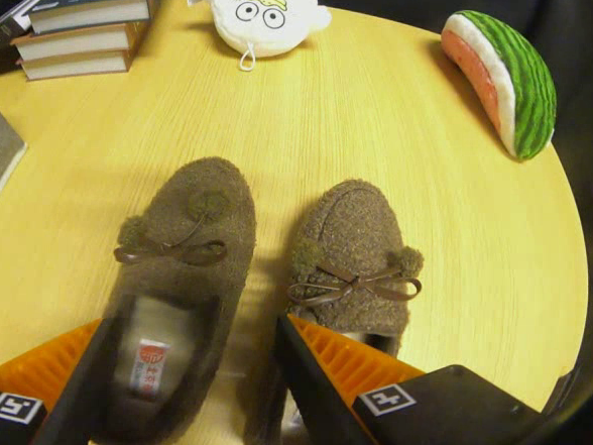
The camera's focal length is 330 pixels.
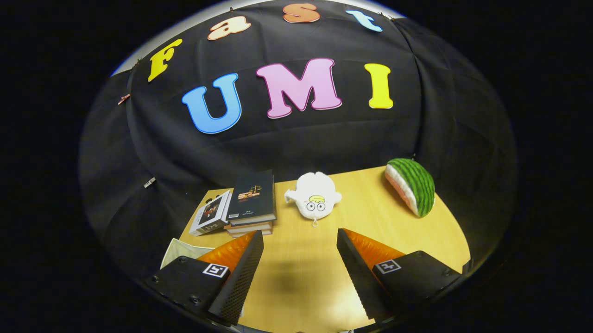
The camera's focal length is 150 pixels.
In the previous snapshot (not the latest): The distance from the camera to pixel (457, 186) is 329mm.
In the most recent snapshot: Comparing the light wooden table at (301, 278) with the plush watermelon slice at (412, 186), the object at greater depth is the plush watermelon slice.
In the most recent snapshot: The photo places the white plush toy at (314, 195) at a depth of 490mm.
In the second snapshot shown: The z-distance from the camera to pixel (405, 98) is 601mm.
